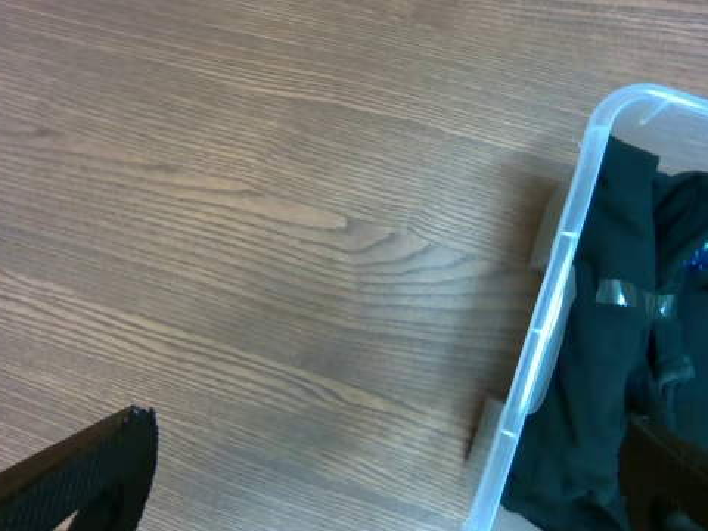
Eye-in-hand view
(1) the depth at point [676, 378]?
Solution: 9.7 in.
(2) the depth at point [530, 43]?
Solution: 15.1 in.
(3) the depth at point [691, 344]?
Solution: 10.2 in.
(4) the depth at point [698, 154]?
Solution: 10.2 in.
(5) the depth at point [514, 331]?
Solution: 14.2 in.
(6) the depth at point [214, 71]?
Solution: 16.0 in.
